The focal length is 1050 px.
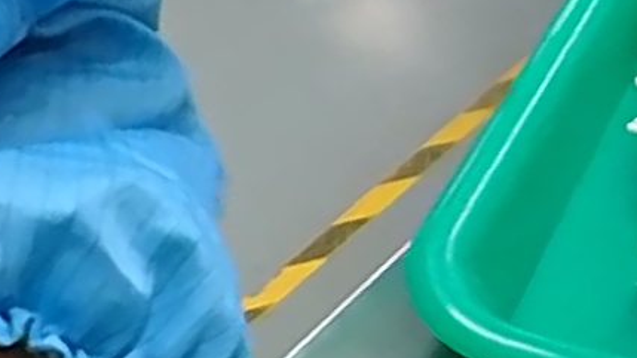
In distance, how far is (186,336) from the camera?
8.14 inches

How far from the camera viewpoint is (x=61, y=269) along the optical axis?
194 mm

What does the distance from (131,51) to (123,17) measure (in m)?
0.010

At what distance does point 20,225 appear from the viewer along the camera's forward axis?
0.610 feet

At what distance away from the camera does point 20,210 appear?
186 millimetres

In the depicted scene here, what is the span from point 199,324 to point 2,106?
89mm

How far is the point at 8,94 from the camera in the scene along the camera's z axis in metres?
0.268

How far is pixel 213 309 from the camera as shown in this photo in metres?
0.208

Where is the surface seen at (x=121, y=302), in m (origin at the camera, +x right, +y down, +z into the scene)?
(-0.036, 0.023, 0.198)

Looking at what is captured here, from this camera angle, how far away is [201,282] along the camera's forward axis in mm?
207

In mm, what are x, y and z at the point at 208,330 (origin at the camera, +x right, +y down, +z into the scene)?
(-21, 30, 208)

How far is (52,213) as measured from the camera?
0.619 ft

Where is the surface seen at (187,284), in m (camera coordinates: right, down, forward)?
(-0.025, 0.021, 0.207)

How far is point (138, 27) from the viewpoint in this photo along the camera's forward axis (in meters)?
0.321
